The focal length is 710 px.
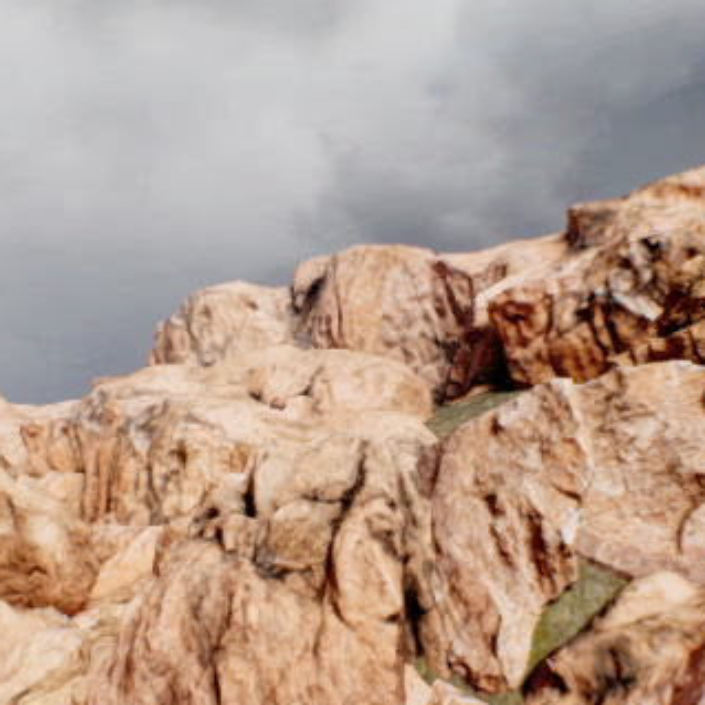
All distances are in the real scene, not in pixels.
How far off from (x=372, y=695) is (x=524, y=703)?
3883mm

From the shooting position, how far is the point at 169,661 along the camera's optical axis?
20329 millimetres

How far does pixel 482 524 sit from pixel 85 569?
39.3 metres

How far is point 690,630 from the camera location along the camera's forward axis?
15.6 metres

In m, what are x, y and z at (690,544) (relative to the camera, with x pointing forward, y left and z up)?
(18.89, -8.93, -5.20)

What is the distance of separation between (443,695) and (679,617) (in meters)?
6.34

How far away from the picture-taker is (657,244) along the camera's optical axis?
7107 centimetres

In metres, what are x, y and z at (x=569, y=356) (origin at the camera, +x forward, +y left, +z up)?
(75.05, -22.27, -0.94)

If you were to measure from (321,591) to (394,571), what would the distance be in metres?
2.62

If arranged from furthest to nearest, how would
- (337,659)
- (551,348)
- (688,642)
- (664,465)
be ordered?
1. (551,348)
2. (664,465)
3. (337,659)
4. (688,642)

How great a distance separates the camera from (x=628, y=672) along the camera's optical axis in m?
15.8

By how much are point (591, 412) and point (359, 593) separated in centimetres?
953

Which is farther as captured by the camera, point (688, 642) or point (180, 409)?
point (180, 409)

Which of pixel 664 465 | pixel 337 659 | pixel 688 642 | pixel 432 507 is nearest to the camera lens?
pixel 688 642

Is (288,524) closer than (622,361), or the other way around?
(288,524)

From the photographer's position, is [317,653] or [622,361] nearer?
[317,653]

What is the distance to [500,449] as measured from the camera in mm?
21556

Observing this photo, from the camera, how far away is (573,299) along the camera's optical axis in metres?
75.7

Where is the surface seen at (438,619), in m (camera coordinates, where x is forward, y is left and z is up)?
(19.94, -2.47, -7.81)

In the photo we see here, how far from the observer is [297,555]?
21582 millimetres

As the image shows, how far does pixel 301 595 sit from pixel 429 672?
4405mm

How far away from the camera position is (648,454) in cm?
2098

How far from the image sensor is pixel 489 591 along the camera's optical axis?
19.5 m
